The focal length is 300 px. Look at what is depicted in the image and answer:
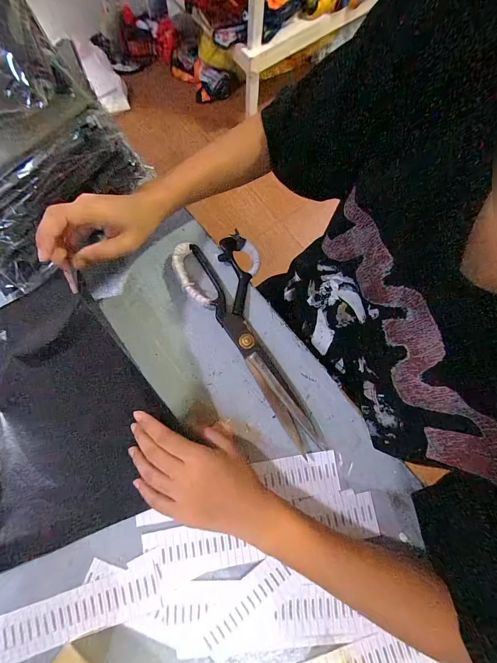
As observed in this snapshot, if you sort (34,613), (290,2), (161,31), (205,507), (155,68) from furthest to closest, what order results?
(155,68) > (161,31) > (290,2) > (34,613) > (205,507)

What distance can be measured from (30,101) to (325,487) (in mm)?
461

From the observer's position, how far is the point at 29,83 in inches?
9.34

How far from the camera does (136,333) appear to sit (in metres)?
0.368

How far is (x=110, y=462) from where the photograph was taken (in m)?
0.327

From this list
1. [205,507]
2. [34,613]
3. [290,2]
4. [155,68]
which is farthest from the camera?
[155,68]

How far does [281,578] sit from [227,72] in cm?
176.6

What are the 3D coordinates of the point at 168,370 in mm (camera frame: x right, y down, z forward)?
(-98, 48, 363)

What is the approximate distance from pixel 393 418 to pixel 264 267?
38.98 inches

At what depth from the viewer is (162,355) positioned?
14.45 inches

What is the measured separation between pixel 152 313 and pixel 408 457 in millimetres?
326

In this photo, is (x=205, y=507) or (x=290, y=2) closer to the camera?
(x=205, y=507)

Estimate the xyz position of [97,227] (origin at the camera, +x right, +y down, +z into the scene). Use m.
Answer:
(-0.143, -0.098, 0.279)

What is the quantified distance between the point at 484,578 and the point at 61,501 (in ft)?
1.447

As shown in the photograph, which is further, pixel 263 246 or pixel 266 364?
pixel 263 246

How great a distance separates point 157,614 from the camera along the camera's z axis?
30.3 centimetres

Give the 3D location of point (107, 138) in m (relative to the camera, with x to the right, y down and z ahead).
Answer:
(-0.147, -0.201, 0.309)

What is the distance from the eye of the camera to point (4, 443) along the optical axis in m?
0.328

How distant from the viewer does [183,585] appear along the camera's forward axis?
30.9cm

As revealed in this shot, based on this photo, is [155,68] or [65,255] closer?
[65,255]

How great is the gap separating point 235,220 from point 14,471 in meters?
1.007

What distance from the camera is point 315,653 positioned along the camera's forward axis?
30.3cm

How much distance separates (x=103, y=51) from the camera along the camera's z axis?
1.355 m
